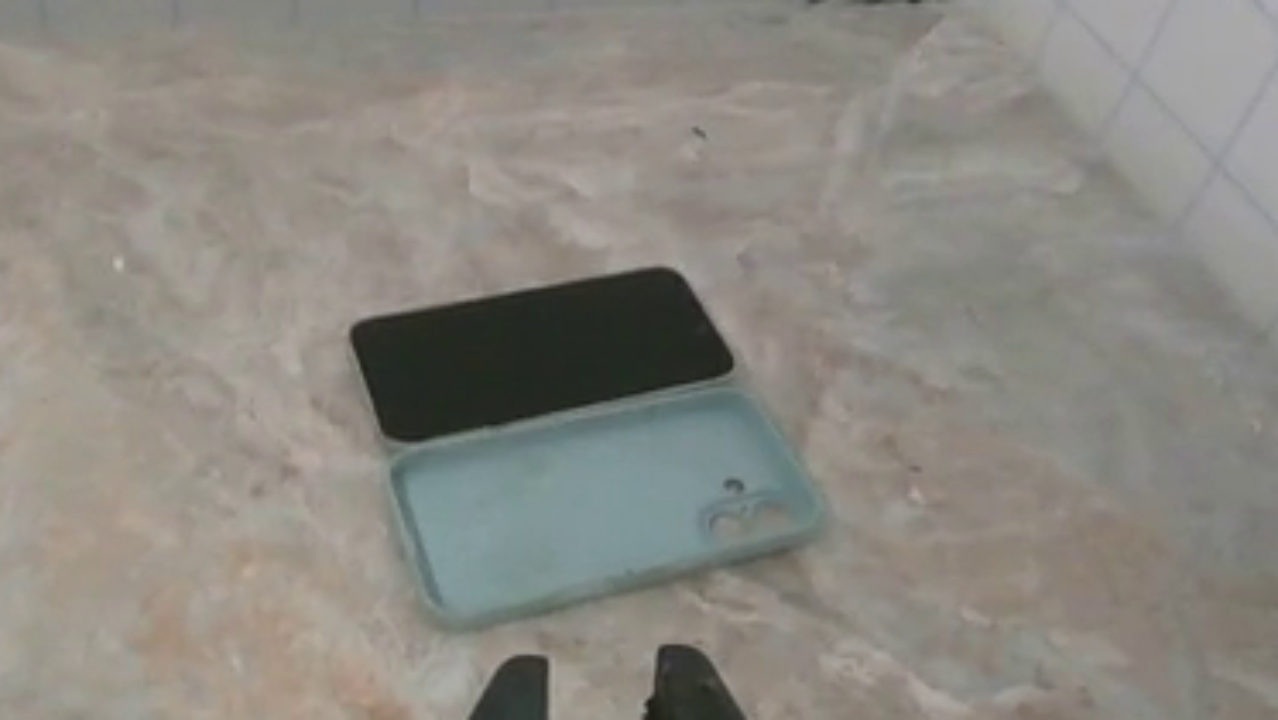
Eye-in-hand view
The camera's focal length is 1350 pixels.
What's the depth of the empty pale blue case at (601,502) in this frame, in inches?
Depth: 19.3 inches.
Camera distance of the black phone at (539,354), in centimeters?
I'd say 53.3 centimeters.
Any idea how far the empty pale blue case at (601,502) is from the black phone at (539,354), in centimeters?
About 7.0 centimeters, straight-line.
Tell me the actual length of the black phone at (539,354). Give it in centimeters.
14.2 centimeters or so.
